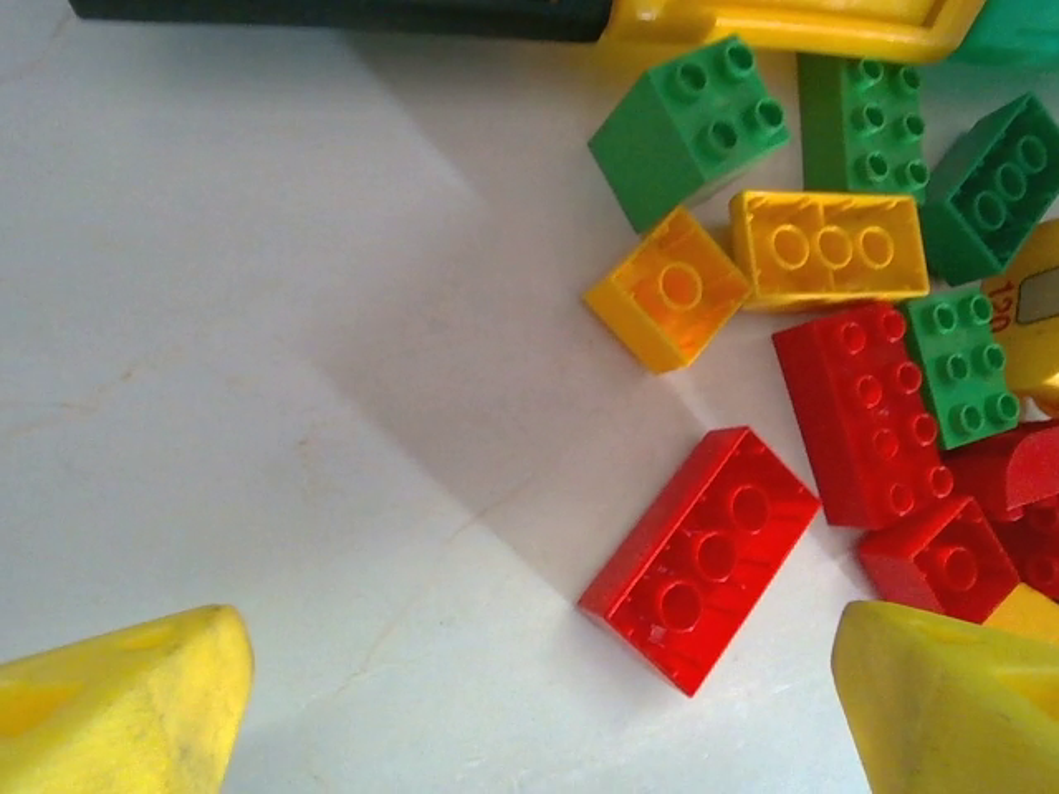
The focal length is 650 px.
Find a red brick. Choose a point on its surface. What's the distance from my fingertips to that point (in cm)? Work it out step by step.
Where the fingertips would meet: at (541, 638), depth ≈ 9.4 cm
Red brick: at (699, 554), depth ≈ 16.7 cm
Ahead = object depth − fingertip depth = 16.7 − 9.4 = 7.3 cm
Right of the fingertips ≈ 4.2 cm
Down from the fingertips ≈ 0.6 cm
Distance = √(ahead² + right² + down²) = √(7.3² + 4.2² + 0.6²) = 8.4 cm
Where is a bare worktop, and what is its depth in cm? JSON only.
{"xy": [249, 331], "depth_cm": 16.0}
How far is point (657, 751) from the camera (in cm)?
17.8
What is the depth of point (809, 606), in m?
0.198
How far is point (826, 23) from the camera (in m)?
0.184
